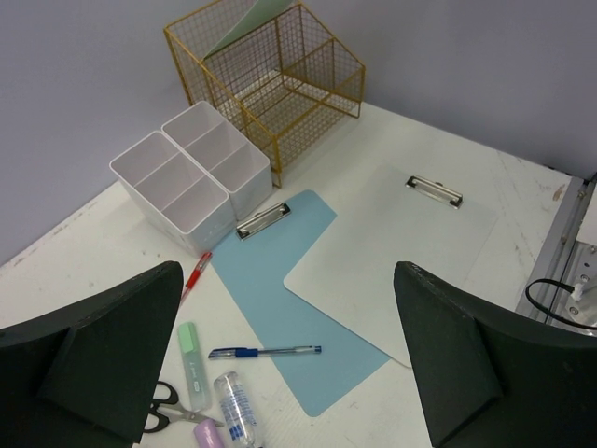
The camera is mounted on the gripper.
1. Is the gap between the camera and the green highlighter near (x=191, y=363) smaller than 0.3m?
no
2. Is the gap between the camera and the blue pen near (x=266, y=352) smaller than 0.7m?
yes
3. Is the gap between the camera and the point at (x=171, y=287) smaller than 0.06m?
no
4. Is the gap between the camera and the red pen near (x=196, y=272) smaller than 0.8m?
yes
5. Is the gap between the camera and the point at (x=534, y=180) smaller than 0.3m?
no
